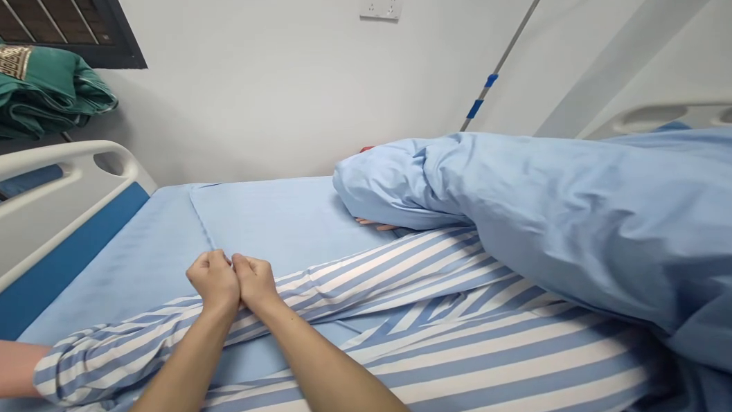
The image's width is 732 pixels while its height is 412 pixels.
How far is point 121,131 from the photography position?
2.544 ft

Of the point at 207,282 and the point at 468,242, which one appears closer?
the point at 207,282

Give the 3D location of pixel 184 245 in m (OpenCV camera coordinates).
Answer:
(-0.441, 0.129, 0.430)

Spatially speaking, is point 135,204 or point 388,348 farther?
point 135,204

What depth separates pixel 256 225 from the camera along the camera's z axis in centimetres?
54.7

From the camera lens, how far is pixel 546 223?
0.332m

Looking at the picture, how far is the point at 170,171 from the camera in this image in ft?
3.266

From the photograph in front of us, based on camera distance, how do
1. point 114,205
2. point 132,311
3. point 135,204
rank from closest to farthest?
point 132,311, point 114,205, point 135,204

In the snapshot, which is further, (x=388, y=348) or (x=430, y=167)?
(x=430, y=167)

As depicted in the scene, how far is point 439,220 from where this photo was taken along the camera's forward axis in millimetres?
544

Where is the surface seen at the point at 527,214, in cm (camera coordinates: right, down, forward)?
(20.1, 1.6, 34.6)

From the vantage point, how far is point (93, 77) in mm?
588

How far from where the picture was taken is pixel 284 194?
0.722 metres

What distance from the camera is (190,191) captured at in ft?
2.095

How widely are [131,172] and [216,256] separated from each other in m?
0.645

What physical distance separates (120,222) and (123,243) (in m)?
0.106

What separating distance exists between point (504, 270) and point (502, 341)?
0.148 meters

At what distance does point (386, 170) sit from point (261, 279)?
38.9 cm

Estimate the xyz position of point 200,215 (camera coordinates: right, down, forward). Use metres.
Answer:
(-0.491, 0.037, 0.538)

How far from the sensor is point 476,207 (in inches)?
15.66

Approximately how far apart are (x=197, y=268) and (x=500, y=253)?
1.521 ft

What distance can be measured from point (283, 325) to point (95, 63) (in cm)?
131.8

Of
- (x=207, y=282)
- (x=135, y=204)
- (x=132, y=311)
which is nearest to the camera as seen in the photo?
(x=207, y=282)
